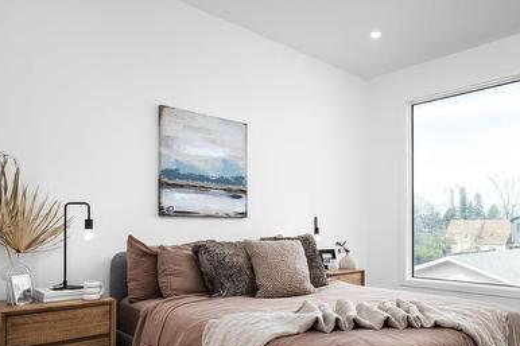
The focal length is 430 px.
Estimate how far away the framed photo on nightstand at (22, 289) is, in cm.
233.2
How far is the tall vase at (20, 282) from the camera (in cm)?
234.4
